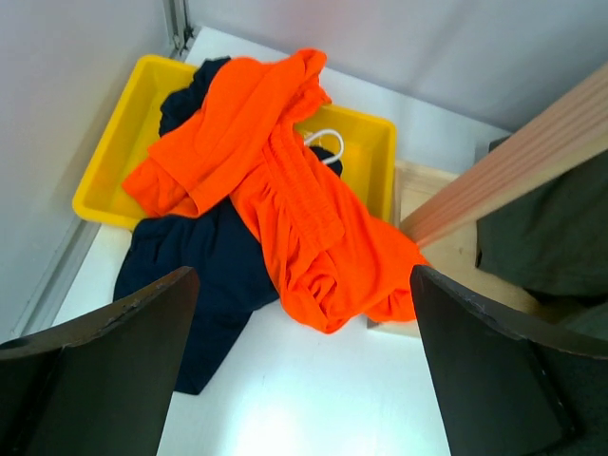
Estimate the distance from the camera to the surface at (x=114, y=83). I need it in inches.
~19.6in

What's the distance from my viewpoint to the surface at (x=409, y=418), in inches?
~18.1in

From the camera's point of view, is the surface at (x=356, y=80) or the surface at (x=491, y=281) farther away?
the surface at (x=356, y=80)

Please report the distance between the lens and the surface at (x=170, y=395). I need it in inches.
~4.8in

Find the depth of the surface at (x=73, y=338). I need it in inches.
~3.1in

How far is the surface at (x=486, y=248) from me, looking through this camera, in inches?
~21.7in

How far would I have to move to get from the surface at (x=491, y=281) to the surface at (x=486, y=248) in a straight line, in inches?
~2.0in

